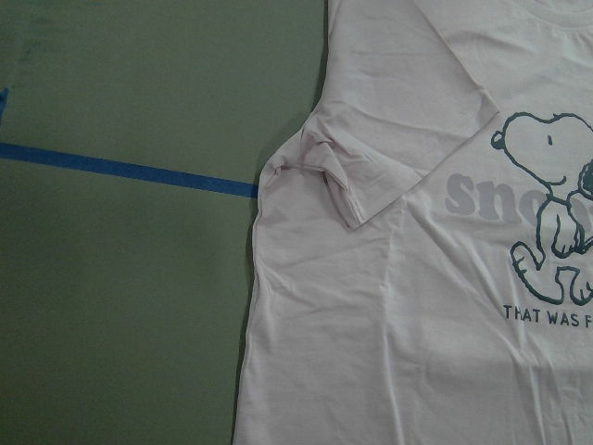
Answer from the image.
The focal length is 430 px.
How far does the point at (473, 185) lie from the point of view of this shot?
[1] 13.8 in
[2] 6.9 in
[3] 27.4 in
[4] 3.5 in
Answer: 1
Between the point at (549, 344) and the point at (157, 281), what's the distance?
[1] 29.7 in
[2] 11.9 in
[3] 18.8 in
Answer: 2
Find the real distance, not the image one, between the point at (431, 146) and the point at (473, 185).
[1] 3.1 in
[2] 1.9 in
Answer: 2
Find the depth of the point at (486, 197).
[1] 26.7 in
[2] 13.8 in
Answer: 2
Assess if the point at (431, 146) is at a larger distance from the camera than the point at (157, 281).
[1] No
[2] Yes
Answer: 2
